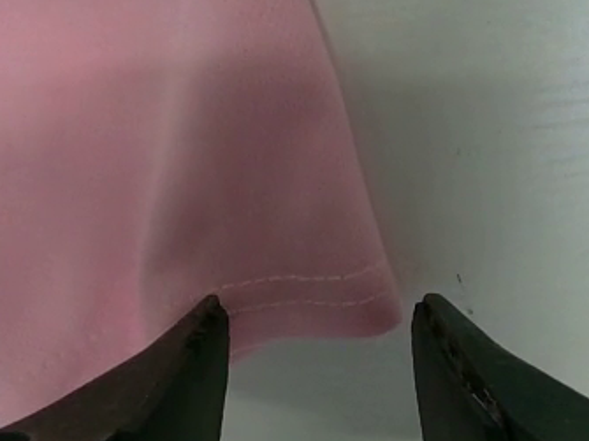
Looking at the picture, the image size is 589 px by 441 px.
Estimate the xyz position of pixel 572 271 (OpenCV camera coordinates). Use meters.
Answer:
(0.061, 0.011, 0.148)

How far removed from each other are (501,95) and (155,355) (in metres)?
0.080

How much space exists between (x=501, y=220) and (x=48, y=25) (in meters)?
0.103

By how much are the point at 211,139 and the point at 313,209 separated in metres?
0.027

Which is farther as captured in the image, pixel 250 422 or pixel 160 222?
pixel 250 422

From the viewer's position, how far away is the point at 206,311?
0.133m

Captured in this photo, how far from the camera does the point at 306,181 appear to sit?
148 mm

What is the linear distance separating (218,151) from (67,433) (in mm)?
79

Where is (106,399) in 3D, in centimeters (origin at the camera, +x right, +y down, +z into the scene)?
(-2.4, 2.3, 9.1)

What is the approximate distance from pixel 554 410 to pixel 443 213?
70 millimetres

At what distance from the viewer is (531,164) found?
0.138 meters

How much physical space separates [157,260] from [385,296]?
0.176 ft

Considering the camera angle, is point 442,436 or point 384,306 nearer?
point 442,436

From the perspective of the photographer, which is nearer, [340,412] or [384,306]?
[384,306]

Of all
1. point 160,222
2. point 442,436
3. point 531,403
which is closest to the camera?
point 531,403

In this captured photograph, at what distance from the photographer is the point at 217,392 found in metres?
0.126

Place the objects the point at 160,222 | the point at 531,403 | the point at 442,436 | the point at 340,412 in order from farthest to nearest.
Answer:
the point at 340,412 → the point at 160,222 → the point at 442,436 → the point at 531,403

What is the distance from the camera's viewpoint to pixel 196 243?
15.9 centimetres

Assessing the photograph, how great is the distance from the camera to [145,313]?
17.1cm

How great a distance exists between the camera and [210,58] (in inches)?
5.38

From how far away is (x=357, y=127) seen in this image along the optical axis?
143 mm

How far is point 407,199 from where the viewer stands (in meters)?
0.148

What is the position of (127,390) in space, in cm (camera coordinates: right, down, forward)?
(-2.2, 2.3, 9.4)
